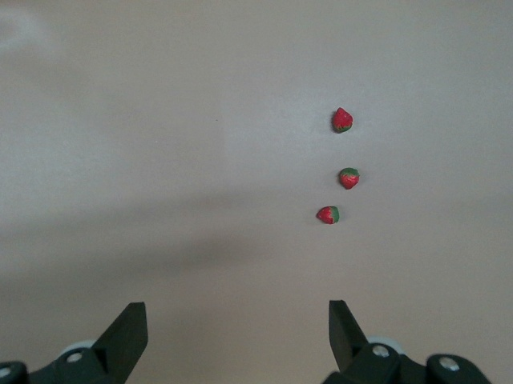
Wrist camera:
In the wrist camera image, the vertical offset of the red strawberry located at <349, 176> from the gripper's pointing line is 0.046 m up.
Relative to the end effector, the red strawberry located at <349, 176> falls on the right.
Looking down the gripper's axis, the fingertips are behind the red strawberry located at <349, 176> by 0.372 m.
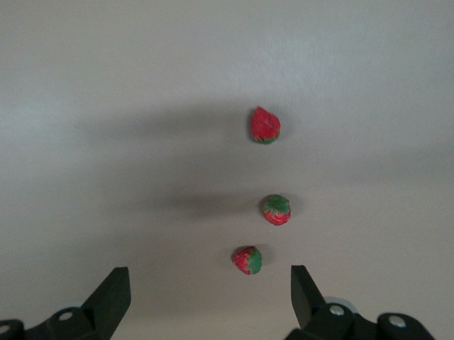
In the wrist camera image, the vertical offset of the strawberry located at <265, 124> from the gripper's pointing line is 0.093 m up.
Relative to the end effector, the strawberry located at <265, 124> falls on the right.
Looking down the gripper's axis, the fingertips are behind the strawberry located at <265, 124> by 0.130 m.
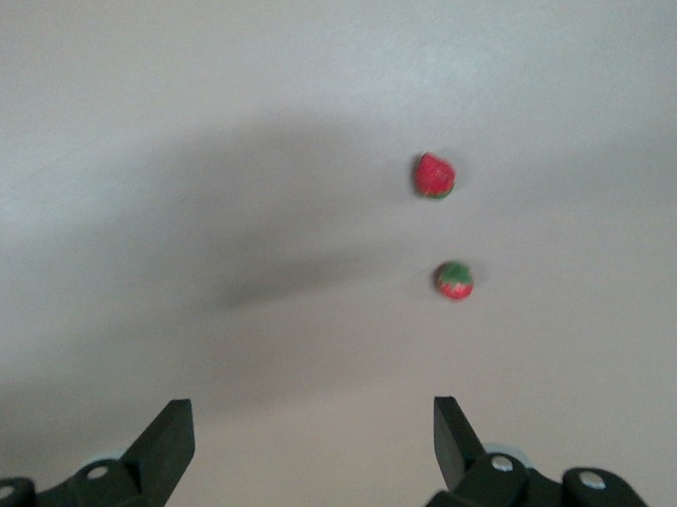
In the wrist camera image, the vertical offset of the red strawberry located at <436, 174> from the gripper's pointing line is 0.105 m up.
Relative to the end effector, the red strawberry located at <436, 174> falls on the right.
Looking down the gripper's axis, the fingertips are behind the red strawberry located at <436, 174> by 0.181 m.
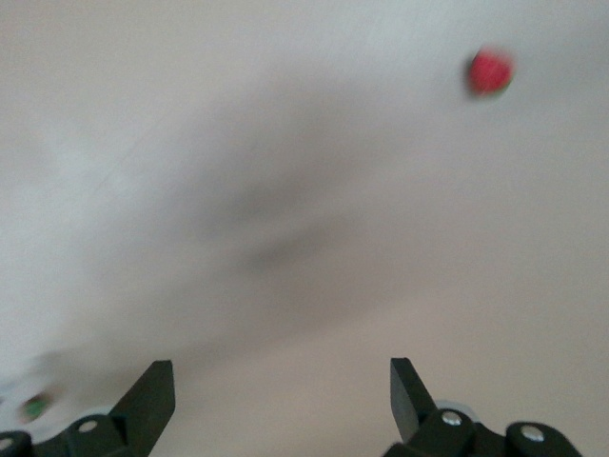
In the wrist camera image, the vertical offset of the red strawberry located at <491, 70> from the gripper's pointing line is 0.175 m up.
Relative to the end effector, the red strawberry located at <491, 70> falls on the right.
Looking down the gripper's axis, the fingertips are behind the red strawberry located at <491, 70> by 0.159 m.
